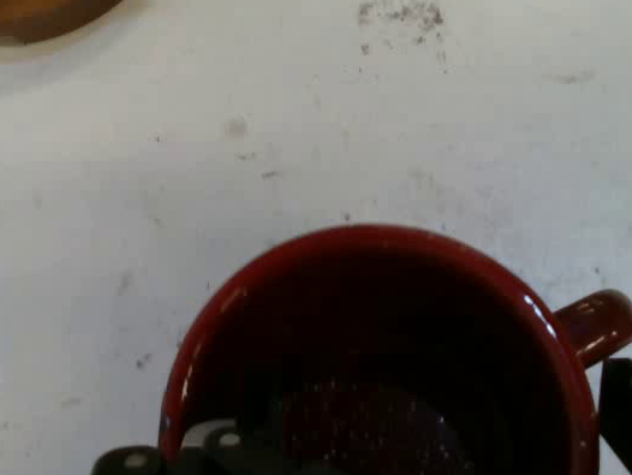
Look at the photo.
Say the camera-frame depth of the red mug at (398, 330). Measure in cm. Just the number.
22.8
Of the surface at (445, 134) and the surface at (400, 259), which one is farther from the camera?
surface at (445, 134)
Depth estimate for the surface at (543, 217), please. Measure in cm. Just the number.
26.1
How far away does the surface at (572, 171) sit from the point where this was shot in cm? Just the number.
26.5
